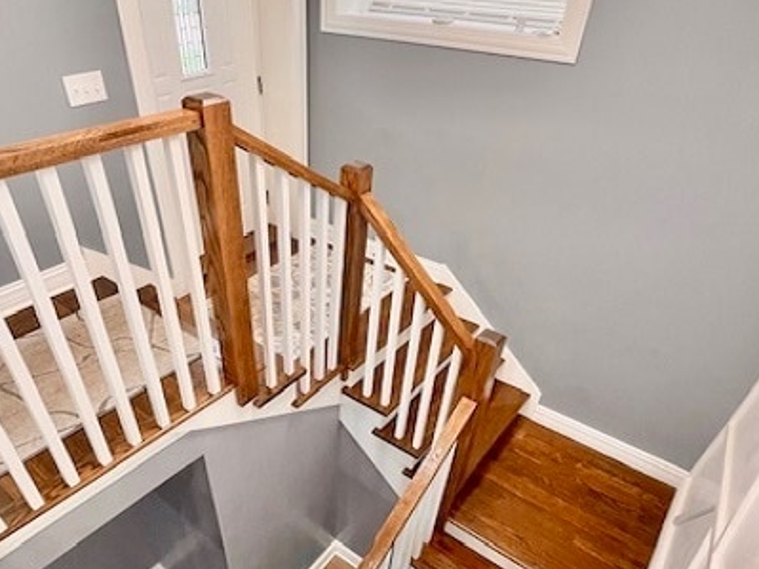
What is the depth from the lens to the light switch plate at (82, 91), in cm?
210.2
